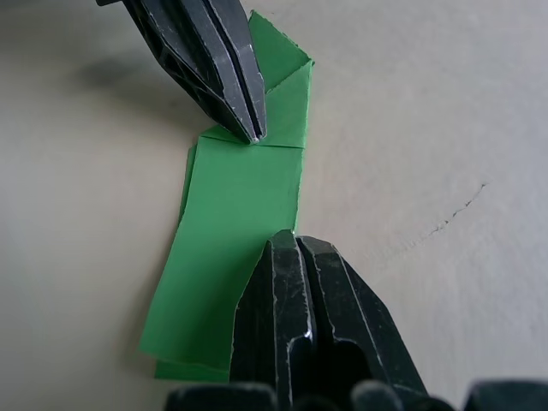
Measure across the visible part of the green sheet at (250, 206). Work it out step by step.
Actual size ≈ 4.0 cm
Edge pixels: (185, 189), (296, 218)
Apparent size = √((296 − 185)² + (218 − 189)²) = 115 px
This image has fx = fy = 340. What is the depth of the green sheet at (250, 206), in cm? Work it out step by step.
Depth = focal length × actual size ÷ apparent size = 340 × 4.0 ÷ 115 = 11.8 cm
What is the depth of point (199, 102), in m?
0.12
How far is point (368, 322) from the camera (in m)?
0.06
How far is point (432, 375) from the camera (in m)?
0.09
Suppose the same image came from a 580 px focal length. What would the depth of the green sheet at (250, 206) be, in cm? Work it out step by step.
Depth = focal length × actual size ÷ apparent size = 580 × 4.0 ÷ 115 = 20.2 cm
